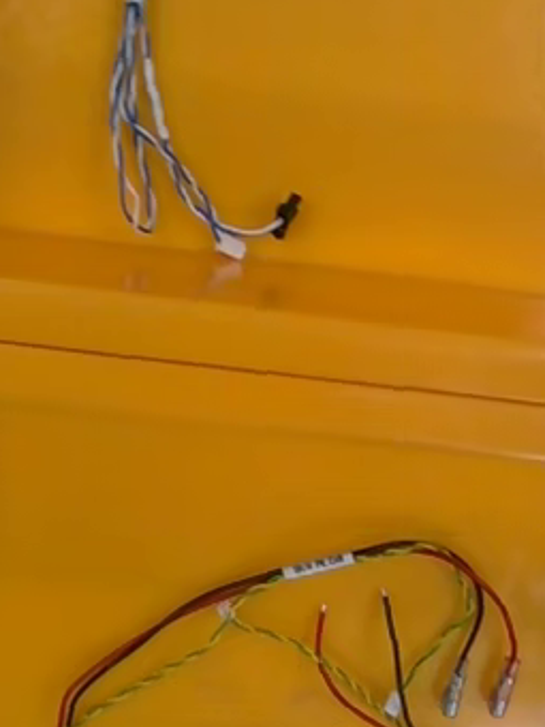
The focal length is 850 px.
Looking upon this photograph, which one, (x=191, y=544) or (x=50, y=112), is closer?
(x=50, y=112)

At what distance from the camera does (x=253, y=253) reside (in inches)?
10.22

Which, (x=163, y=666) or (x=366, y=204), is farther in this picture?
(x=163, y=666)

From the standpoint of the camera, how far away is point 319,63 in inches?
9.82

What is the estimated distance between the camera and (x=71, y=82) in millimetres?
246

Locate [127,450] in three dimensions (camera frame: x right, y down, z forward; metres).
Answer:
(-0.047, 0.028, 0.272)

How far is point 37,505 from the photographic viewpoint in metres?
0.274

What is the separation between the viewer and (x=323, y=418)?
208 millimetres

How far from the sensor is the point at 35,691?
0.289m

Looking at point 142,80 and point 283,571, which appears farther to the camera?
point 283,571

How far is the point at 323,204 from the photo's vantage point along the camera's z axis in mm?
259

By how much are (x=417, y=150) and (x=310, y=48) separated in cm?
4.3

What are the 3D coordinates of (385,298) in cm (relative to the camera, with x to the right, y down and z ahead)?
(3.1, -1.8, 24.0)

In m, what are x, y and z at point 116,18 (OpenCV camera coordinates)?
(-0.045, -0.099, 0.243)

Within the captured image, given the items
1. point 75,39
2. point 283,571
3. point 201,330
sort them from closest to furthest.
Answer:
point 201,330
point 75,39
point 283,571

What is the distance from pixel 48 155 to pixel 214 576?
0.146 meters

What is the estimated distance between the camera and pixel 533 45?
0.253m

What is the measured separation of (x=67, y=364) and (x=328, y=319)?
0.207 ft

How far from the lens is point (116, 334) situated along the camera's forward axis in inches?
7.86

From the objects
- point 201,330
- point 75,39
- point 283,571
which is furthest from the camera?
point 283,571

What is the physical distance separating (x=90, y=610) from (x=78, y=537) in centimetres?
2.7

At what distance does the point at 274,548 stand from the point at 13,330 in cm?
12.7

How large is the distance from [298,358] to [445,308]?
0.055 metres
